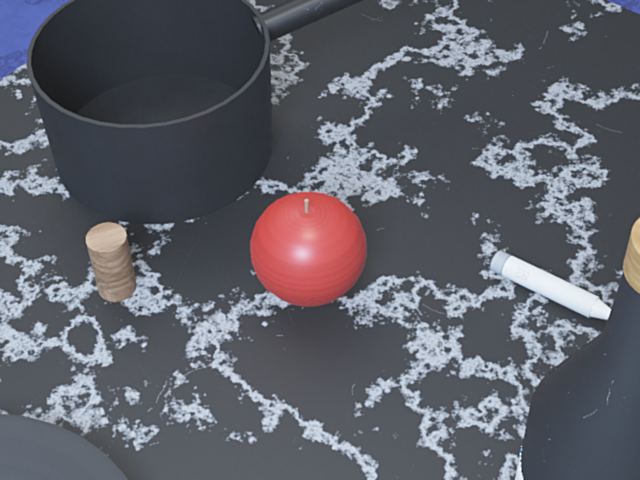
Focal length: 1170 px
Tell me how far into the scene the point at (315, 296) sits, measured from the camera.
Around 747 mm.
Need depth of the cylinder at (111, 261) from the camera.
The camera is 759 mm from the cylinder at (111, 261).
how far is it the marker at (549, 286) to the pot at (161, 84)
The distance is about 357 mm.
